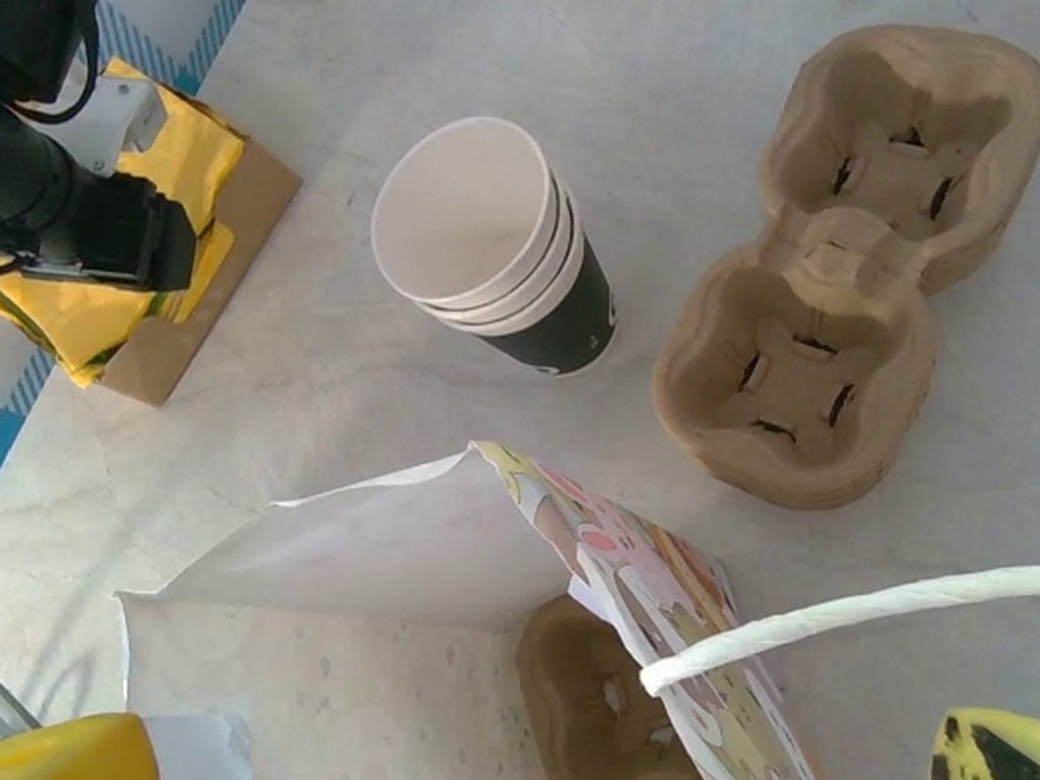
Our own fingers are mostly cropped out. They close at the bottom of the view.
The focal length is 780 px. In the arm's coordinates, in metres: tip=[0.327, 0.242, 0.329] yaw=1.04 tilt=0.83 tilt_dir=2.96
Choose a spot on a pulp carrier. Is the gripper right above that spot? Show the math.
Pulp carrier: pixel (608, 745)
Going straight down, the gripper lands at: (773, 714)
Error right in the image ~ -0.079 m
Error up in the image ~ -0.014 m
Image right, in the arm's axes = (cos(yaw), sin(yaw)) = (cos(1.04), sin(1.04)) = (0.506, 0.862)
Image up, in the arm's axes = (-sin(yaw), cos(yaw)) = (-0.862, 0.506)
Move = error right * image right + error up * image up = -0.079 * (0.506, 0.862) + (-0.014) * (-0.862, 0.506) = (-0.028, -0.075) m
Target = tip + move = (0.327, 0.242) + (-0.028, -0.075) = (0.299, 0.167) m
Length of the move = sqrt((-0.028)**2 + (-0.075)**2) = 0.080 m
Lined up (within 0.02 m)? 0.080 >= 0.02, so no
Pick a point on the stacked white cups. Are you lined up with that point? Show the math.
Stacked white cups: pixel (469, 219)
Going straight down, the gripper lands at: (773, 714)
Error right in the image ~ -0.117 m
Error up in the image ~ 0.240 m
Image right, in the arm's axes = (cos(yaw), sin(yaw)) = (cos(1.04), sin(1.04)) = (0.506, 0.862)
Image up, in the arm's axes = (-sin(yaw), cos(yaw)) = (-0.862, 0.506)
Move = error right * image right + error up * image up = -0.117 * (0.506, 0.862) + 0.240 * (-0.862, 0.506) = (-0.266, 0.021) m
Target = tip + move = (0.327, 0.242) + (-0.266, 0.021) = (0.061, 0.263) m
Length of the move = sqrt((-0.266)**2 + 0.021**2) = 0.267 m
Lined up (within 0.02 m)? 0.267 >= 0.02, so no
